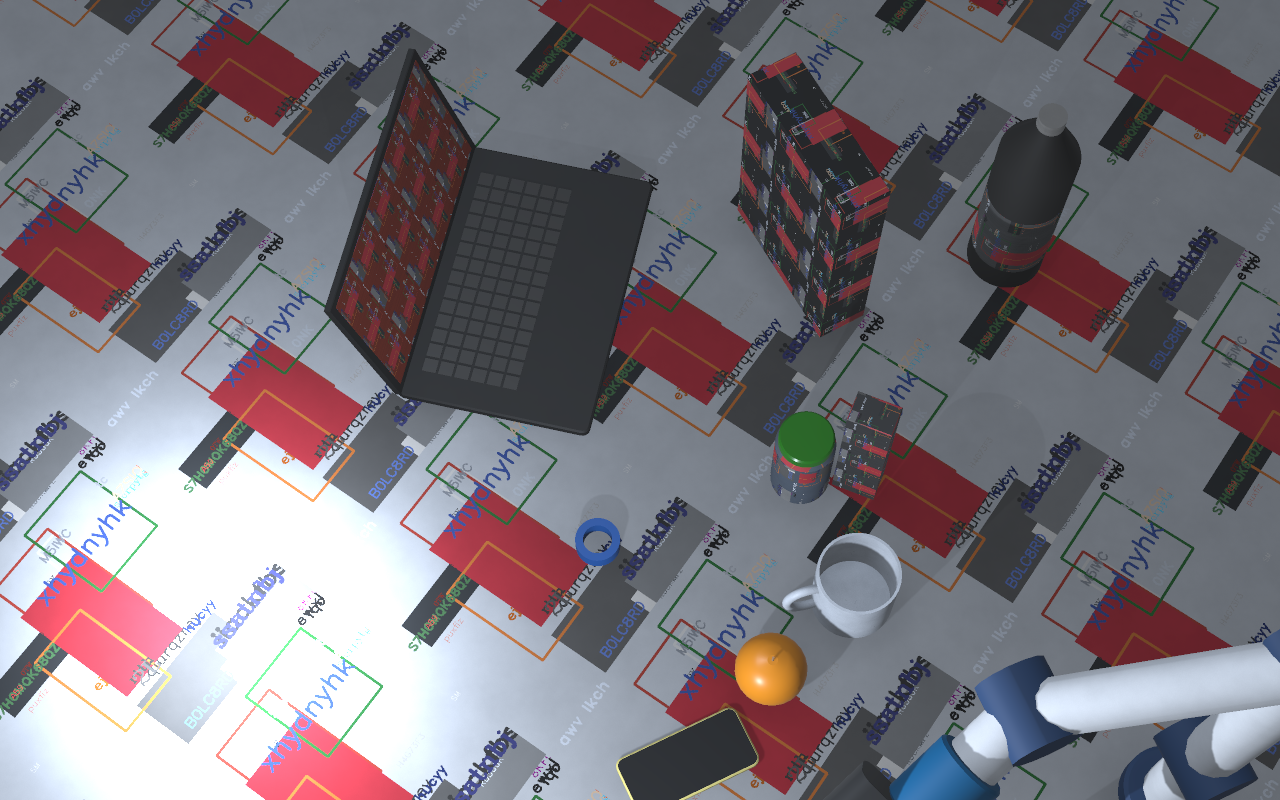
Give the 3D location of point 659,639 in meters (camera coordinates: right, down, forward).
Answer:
(0.021, 0.259, 2.137)

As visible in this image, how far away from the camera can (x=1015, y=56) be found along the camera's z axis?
2.42m

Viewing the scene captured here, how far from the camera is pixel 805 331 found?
2.28 meters

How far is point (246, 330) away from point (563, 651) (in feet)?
1.75

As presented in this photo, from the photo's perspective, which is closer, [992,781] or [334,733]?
[992,781]

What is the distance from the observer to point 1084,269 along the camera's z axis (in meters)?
2.31

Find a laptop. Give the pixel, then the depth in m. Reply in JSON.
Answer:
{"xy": [484, 268], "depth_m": 2.299}

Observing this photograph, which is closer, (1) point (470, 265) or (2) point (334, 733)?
(2) point (334, 733)

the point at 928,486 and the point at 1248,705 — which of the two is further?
the point at 928,486

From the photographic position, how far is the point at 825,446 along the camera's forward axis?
82.18 inches

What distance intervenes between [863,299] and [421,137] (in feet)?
1.74

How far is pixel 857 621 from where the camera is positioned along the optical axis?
2.08m

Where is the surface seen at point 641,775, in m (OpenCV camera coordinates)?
(0.002, 0.393, 2.072)

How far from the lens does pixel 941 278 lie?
2.30 meters

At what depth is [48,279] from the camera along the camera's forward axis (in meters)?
2.31

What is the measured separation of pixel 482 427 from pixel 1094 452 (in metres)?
0.69

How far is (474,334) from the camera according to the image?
2266 mm

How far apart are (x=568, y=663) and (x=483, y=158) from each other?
2.048 ft
